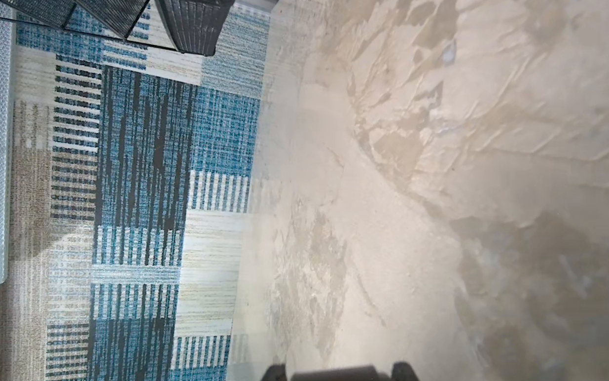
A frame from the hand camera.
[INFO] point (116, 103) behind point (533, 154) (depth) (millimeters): 500
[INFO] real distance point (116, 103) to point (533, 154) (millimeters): 635
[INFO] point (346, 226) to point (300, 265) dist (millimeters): 95
